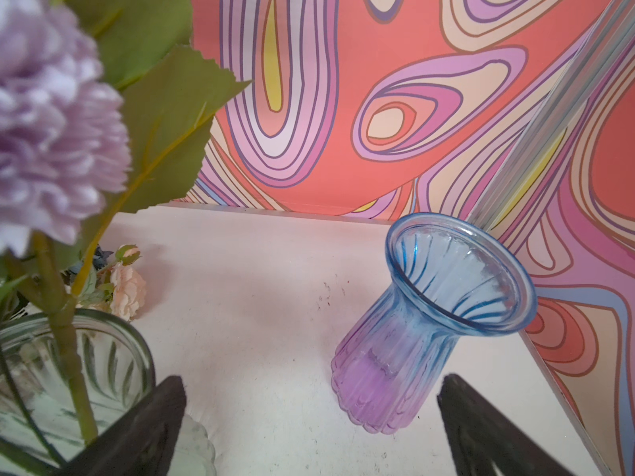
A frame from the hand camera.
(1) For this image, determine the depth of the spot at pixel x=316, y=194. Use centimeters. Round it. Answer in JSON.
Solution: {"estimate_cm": 55}
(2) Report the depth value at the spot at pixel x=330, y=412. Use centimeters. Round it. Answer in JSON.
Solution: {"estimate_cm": 31}
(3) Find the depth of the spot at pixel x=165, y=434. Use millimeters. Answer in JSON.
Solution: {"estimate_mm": 79}
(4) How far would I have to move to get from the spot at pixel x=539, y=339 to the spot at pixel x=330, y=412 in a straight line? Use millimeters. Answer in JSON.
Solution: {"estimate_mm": 394}
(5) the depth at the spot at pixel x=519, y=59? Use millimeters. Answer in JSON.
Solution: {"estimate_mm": 412}
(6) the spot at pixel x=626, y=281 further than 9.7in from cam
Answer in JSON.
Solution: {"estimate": true}
